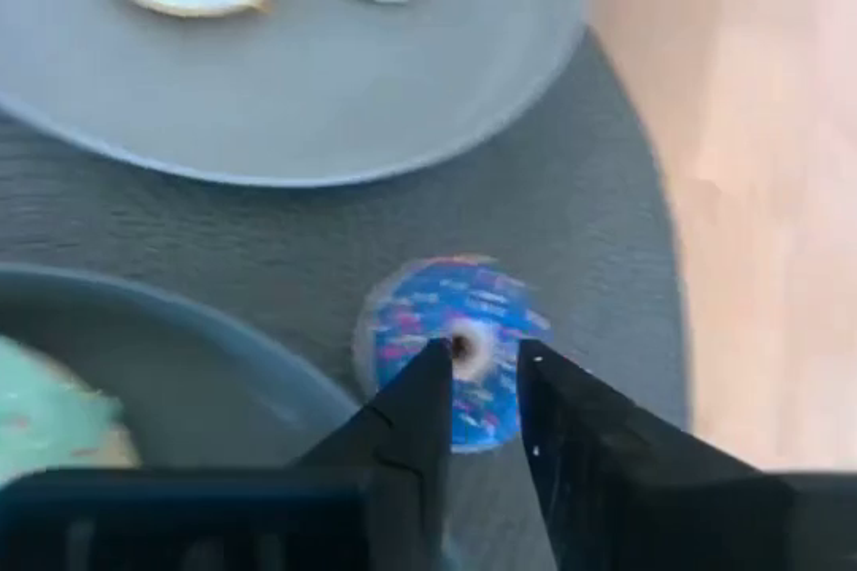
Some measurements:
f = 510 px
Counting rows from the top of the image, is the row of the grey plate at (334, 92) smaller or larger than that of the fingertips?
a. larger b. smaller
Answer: b
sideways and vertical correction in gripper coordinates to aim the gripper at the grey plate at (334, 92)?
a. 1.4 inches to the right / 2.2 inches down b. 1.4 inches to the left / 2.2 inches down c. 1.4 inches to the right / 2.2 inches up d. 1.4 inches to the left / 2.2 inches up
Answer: d
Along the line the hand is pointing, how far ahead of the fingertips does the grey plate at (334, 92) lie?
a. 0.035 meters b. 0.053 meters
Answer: b
